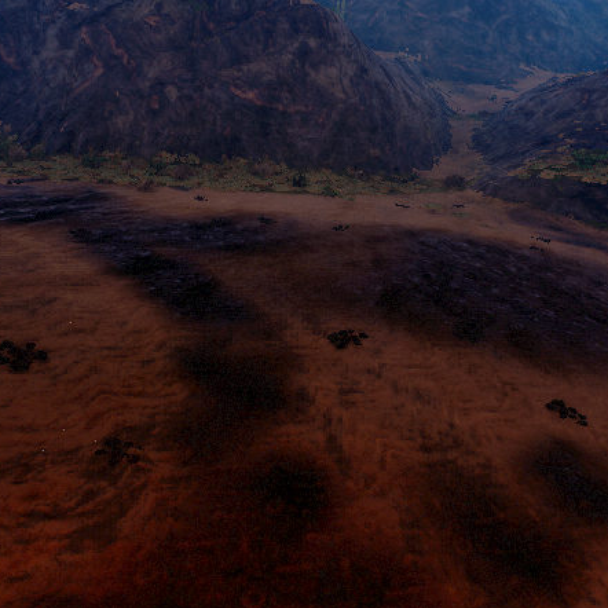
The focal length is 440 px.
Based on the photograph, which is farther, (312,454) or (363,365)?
(363,365)

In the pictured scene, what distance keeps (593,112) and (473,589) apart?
97.4ft

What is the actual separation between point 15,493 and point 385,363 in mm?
5478

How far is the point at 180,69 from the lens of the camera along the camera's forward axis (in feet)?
79.5

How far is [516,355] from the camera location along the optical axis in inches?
331

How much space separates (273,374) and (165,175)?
16299 mm

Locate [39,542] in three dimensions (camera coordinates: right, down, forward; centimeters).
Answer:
(-249, 224, 414)

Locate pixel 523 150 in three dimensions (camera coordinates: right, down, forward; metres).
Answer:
(13.01, -9.16, 26.33)

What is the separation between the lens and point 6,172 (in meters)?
17.3

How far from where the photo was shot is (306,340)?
8.08 metres

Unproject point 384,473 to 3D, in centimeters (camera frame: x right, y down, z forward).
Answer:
(96, 203, 542)

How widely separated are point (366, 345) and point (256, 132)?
1968cm

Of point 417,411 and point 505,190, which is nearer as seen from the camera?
point 417,411

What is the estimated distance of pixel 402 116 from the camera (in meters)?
29.1

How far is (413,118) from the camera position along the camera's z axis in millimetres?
29661

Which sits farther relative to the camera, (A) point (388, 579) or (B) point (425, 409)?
(B) point (425, 409)

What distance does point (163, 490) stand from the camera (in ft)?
15.9

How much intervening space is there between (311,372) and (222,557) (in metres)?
3.33

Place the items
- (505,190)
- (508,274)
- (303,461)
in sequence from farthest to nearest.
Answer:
(505,190), (508,274), (303,461)

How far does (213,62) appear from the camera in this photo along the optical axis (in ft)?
80.6

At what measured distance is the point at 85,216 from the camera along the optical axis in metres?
13.3

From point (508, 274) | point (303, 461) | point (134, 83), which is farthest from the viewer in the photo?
point (134, 83)

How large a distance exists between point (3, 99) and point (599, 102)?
3542 cm
